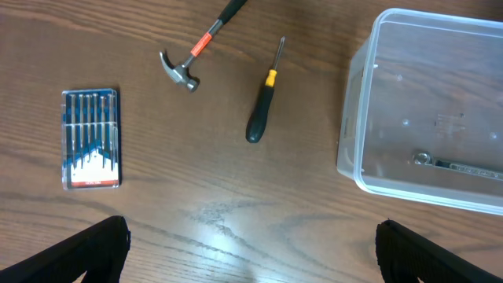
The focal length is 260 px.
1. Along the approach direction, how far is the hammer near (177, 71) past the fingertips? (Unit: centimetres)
27.8 cm
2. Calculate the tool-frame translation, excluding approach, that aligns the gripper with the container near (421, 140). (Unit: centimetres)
22.6 cm to the right, 7.6 cm down
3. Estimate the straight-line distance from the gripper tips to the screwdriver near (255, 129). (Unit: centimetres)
24.3 cm
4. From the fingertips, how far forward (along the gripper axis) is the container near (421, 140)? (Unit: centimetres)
23.7 cm
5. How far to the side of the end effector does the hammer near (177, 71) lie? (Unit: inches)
4.0 in to the left
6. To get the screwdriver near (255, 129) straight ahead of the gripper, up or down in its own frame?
down
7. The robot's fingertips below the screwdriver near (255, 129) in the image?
yes
